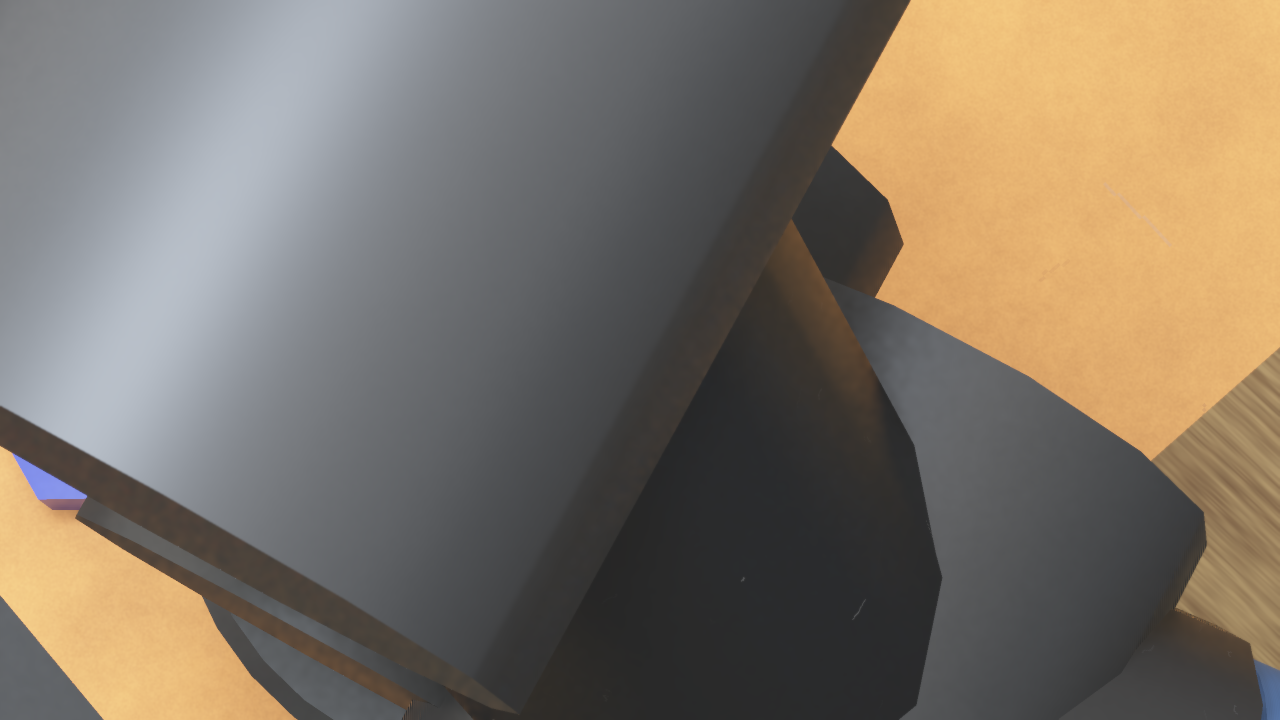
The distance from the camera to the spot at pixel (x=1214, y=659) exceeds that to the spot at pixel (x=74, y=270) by 18 cm.
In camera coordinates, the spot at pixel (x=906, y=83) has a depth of 68 cm.
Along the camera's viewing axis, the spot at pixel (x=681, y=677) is 43 cm out.
